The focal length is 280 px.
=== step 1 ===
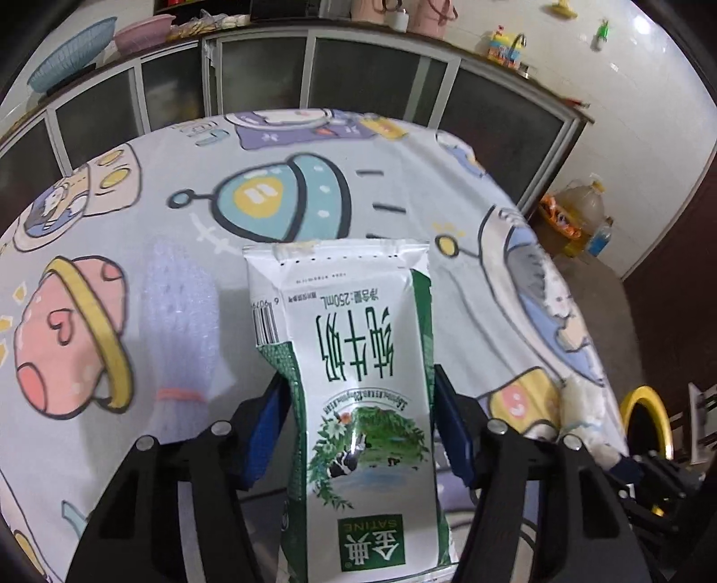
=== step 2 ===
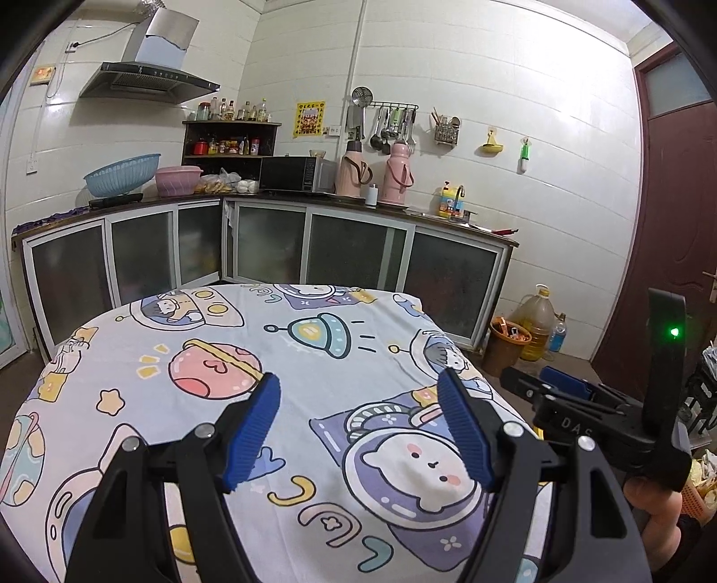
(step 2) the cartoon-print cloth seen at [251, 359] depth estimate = 0.430 meters
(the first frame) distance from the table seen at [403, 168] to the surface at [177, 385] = 0.298 meters
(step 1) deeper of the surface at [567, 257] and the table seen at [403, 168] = the surface at [567, 257]
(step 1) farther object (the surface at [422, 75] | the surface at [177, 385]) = the surface at [422, 75]
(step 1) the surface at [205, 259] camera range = 0.172 meters
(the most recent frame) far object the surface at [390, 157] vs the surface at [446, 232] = the surface at [390, 157]
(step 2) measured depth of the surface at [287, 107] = 1.789 meters
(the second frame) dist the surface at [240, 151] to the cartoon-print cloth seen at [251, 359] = 2.216 meters
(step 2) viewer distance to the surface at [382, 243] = 1.390 meters
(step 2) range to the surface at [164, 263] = 1.322 meters
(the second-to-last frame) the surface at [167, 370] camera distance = 0.127 meters
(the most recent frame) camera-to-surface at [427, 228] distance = 1.283 meters
